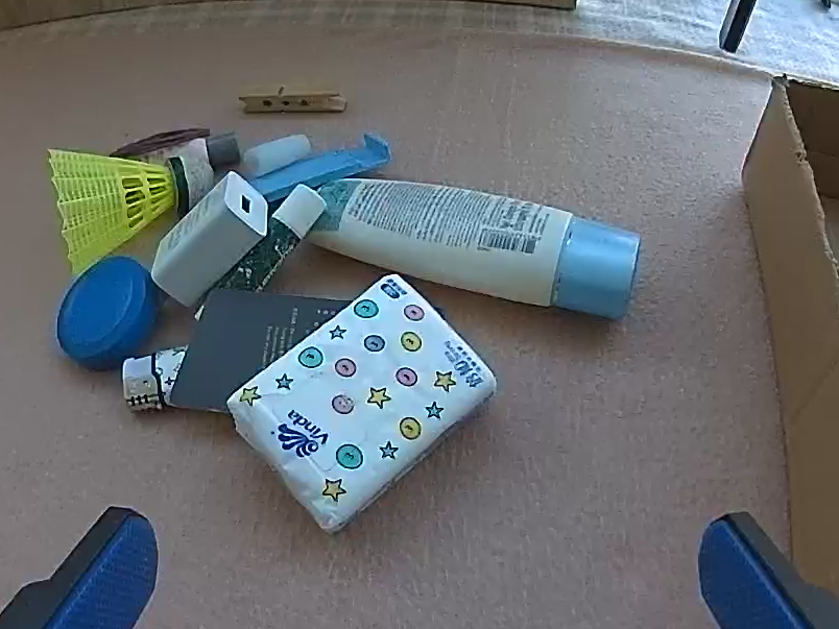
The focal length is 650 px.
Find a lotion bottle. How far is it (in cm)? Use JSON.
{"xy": [474, 241], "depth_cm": 22.7}
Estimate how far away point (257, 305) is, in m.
0.23
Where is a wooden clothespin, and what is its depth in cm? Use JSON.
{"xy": [293, 100], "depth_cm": 31.9}
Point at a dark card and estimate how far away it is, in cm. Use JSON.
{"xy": [241, 351], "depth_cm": 21.8}
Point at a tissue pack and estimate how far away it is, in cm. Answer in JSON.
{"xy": [364, 402], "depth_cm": 19.3}
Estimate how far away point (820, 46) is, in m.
0.40
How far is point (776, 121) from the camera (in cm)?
23.7
